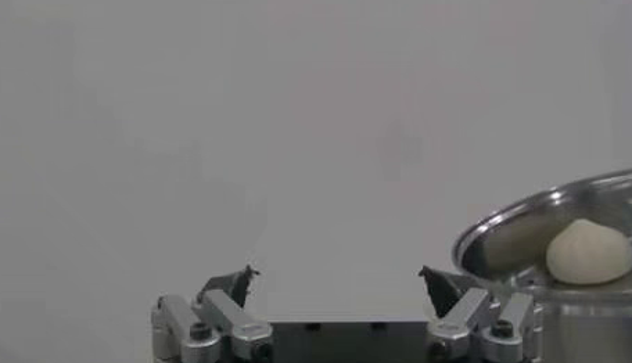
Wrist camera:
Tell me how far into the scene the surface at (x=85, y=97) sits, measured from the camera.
62.2 cm

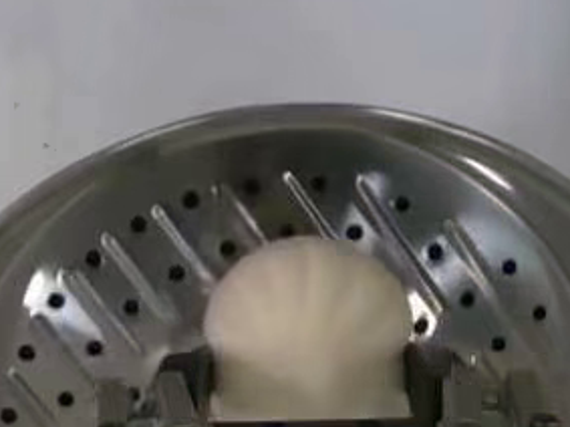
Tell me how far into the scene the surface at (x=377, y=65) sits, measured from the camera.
41.5 cm

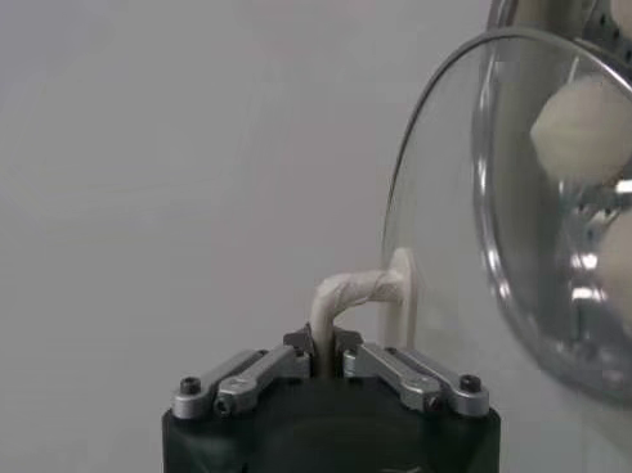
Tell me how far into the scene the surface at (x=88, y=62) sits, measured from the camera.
49.7 cm

